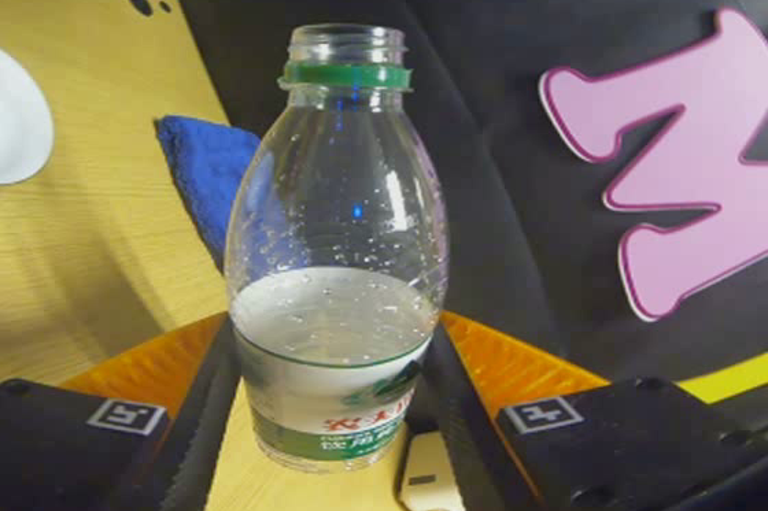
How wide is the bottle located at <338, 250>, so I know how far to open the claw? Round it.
6 cm
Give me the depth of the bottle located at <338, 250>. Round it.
10 cm
